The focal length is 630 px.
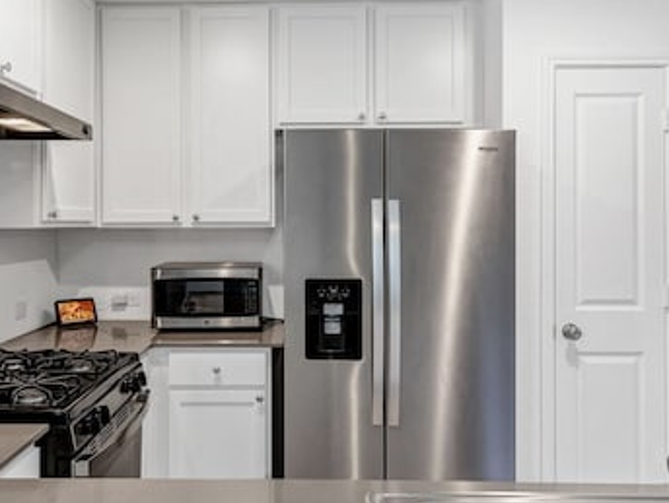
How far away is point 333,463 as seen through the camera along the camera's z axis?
2.56 meters

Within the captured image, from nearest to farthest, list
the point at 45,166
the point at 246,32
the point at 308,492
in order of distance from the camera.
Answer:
the point at 308,492
the point at 45,166
the point at 246,32

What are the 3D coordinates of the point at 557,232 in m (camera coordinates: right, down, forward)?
(0.93, -0.09, 2.70)

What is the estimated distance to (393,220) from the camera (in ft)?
8.15

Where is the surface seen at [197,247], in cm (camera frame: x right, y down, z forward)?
(-73, -2, 329)

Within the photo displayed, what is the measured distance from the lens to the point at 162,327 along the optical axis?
2.96m

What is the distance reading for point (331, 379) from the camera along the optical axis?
2551 mm

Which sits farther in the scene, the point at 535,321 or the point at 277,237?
the point at 277,237

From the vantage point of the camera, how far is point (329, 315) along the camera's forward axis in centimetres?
254

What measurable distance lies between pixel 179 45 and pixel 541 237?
187 cm

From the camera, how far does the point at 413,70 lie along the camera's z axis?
2.96 meters

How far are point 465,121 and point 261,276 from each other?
1.24 meters

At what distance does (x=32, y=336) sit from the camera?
2786 millimetres

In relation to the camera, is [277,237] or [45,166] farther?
[277,237]

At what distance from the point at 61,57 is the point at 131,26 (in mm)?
568

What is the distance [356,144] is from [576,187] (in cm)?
96

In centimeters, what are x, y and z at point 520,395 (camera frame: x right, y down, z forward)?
(77, 59, 273)

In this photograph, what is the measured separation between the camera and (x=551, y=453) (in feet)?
8.95

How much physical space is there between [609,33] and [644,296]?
3.63 ft

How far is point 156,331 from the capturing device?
2948mm

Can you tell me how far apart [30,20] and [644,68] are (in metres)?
2.44

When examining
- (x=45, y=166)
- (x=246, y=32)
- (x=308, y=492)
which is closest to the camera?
(x=308, y=492)
